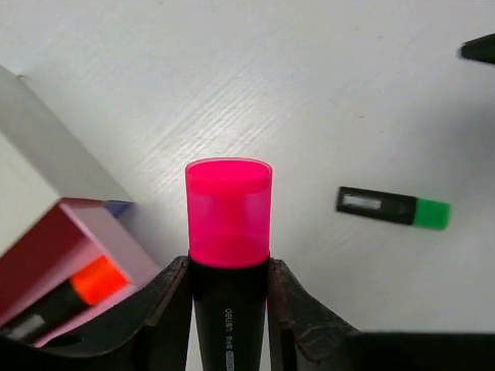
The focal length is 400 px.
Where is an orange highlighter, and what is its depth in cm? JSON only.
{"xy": [90, 285], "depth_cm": 28.7}
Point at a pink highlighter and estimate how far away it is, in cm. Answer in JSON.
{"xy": [228, 190], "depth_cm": 12.2}
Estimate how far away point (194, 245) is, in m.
0.135
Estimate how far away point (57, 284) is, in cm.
30.6
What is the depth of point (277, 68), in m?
0.384
